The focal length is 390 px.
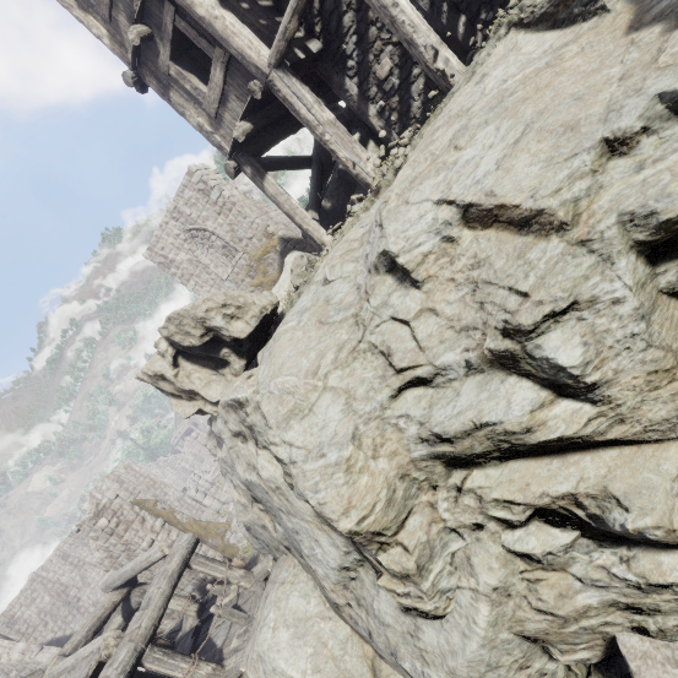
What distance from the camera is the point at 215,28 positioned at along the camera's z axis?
7905 mm

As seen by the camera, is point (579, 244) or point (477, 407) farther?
point (477, 407)

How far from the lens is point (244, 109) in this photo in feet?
28.8

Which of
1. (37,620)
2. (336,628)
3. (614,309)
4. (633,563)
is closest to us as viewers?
(614,309)

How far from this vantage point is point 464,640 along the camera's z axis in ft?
15.1

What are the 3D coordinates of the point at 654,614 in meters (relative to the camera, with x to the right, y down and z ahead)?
(3.20, 2.81, 3.80)

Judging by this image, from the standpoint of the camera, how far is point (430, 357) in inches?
175

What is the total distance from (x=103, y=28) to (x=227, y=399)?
889cm

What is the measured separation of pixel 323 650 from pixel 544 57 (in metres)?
9.55

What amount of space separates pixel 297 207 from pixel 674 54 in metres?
7.85

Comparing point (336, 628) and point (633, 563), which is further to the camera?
point (336, 628)

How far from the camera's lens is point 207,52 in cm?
848

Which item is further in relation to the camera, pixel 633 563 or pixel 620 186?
pixel 633 563

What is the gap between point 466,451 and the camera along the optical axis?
13.9ft

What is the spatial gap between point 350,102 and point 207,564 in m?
12.5

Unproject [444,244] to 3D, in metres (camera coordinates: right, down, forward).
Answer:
(1.22, -1.08, 4.56)

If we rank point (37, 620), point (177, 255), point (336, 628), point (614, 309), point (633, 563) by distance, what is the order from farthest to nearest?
point (37, 620)
point (177, 255)
point (336, 628)
point (633, 563)
point (614, 309)

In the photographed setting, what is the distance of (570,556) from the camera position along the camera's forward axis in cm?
418

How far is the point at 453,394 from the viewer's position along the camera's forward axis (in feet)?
14.3

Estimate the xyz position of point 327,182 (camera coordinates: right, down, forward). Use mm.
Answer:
(-290, -4301, 11021)

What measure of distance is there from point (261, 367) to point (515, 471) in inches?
166

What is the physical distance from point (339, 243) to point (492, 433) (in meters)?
4.43

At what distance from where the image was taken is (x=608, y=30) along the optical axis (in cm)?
408
